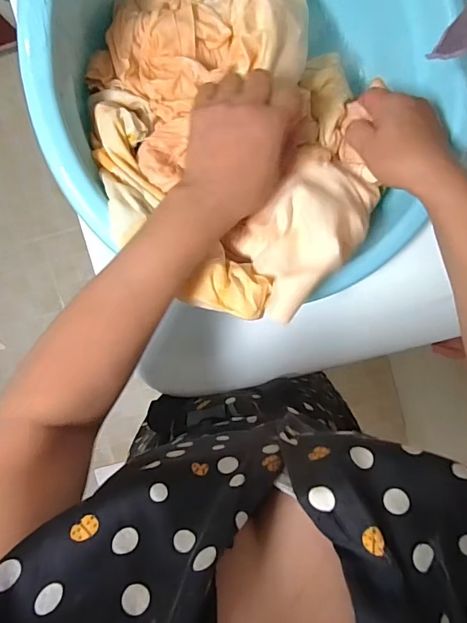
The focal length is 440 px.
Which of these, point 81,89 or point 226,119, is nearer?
point 226,119

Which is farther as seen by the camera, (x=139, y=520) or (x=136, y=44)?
(x=136, y=44)

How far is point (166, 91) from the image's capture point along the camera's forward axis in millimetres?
387

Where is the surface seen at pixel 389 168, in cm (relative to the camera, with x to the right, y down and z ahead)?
(13.1, -12.1, 37.9)

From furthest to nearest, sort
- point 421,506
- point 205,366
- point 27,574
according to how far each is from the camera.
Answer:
point 205,366 → point 421,506 → point 27,574

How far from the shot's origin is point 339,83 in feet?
1.461

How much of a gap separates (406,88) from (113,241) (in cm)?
33.8

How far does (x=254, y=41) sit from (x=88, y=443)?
0.359m

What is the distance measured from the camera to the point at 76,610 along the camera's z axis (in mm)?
187

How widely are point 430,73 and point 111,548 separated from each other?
0.475 meters

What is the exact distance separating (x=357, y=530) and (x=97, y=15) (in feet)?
1.524

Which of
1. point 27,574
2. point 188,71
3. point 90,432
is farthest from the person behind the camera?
point 188,71

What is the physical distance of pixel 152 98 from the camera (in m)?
0.389

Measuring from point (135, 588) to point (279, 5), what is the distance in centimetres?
43.7

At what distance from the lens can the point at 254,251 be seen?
0.388 meters

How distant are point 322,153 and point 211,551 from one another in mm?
335

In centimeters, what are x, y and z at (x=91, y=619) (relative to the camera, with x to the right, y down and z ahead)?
(-6.0, 13.0, 18.5)

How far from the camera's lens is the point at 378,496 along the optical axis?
22.2 centimetres

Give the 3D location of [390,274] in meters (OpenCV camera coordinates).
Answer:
(0.182, -0.043, 0.523)

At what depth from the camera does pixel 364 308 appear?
0.527m

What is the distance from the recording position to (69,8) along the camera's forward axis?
1.159 ft

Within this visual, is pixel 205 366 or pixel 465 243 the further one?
pixel 205 366

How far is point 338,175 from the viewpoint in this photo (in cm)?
39.0
